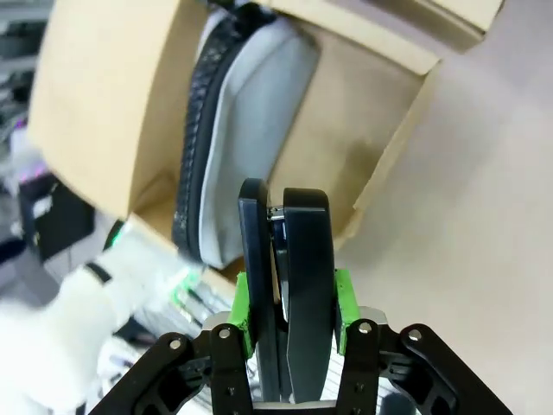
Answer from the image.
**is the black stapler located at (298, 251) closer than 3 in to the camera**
No.

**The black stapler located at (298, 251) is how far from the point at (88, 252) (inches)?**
Approximately 103.1 in.

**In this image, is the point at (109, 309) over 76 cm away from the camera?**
No.

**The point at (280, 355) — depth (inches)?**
Approximately 5.3 in.

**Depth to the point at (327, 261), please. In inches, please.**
Approximately 4.7 in.

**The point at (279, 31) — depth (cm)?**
Approximately 18.5 cm.

